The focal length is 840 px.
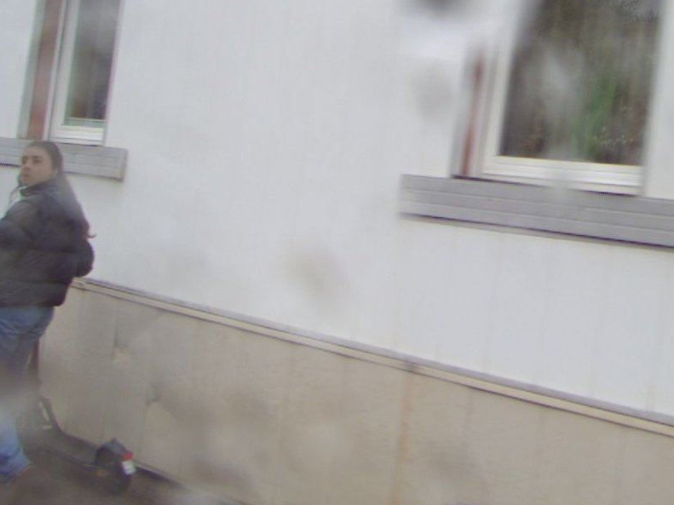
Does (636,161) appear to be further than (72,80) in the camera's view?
No

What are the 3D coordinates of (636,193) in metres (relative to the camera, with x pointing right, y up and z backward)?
(1.25, 0.24, -3.37)

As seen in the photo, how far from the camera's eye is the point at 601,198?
10.7 feet

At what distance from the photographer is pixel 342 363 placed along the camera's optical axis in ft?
13.1

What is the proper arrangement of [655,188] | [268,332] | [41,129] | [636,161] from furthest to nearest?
[41,129], [268,332], [636,161], [655,188]

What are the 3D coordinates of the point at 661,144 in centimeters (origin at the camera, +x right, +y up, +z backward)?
(126, 41, -312)

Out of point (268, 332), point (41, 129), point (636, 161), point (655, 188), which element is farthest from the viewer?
point (41, 129)

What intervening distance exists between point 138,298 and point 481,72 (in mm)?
2417

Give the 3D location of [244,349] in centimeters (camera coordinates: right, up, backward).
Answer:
(-45, -48, -445)

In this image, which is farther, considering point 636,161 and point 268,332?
point 268,332

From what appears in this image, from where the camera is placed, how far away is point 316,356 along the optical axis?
4.11 metres

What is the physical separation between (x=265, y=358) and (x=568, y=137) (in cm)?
182

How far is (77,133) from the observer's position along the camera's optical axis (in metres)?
5.96

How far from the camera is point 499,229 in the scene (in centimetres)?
353

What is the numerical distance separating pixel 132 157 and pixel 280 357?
1702 millimetres

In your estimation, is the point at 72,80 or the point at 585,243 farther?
the point at 72,80

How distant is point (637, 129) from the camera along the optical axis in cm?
366

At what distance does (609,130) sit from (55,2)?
162 inches

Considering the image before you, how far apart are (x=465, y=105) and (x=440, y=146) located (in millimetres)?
214

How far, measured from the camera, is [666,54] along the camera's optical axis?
3098 mm

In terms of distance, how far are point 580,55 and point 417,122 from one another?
2.88 feet

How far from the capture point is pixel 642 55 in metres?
3.71

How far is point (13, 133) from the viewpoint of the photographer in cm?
608
